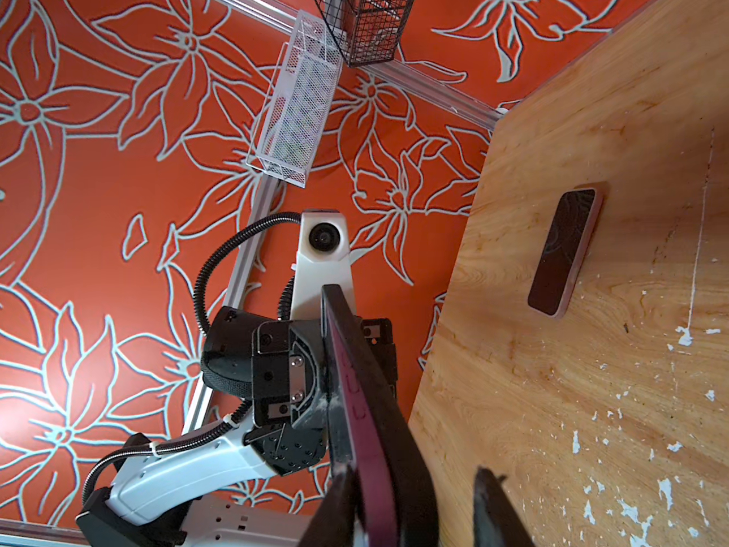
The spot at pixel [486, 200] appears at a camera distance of 755 mm.
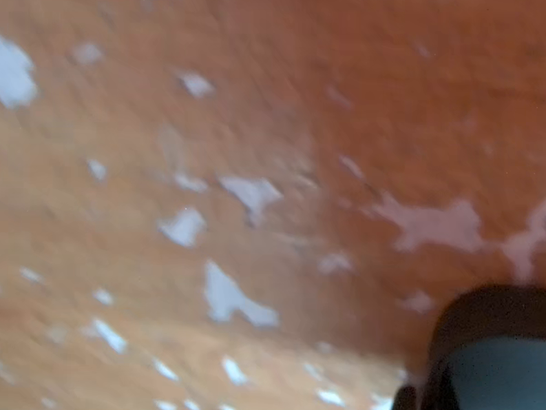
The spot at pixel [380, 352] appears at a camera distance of 96 mm.
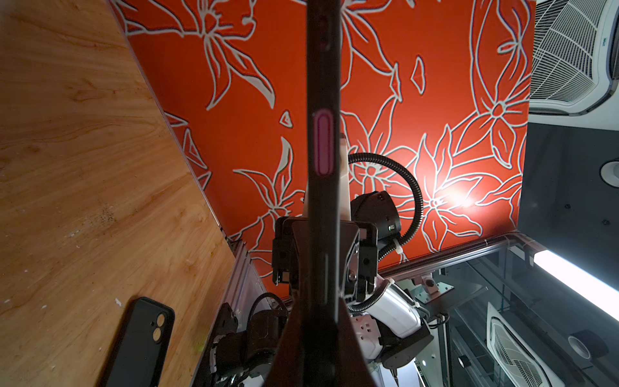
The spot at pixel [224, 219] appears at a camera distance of 673 mm.
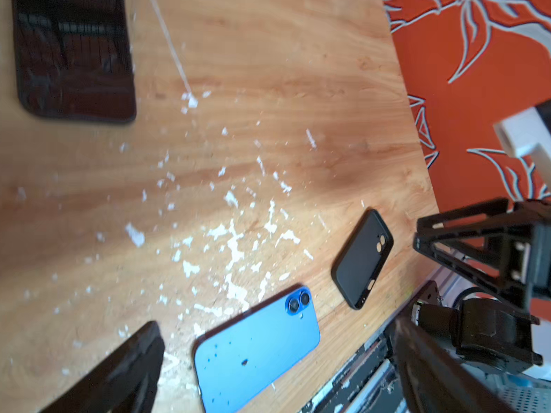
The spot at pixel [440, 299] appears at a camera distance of 499 mm.
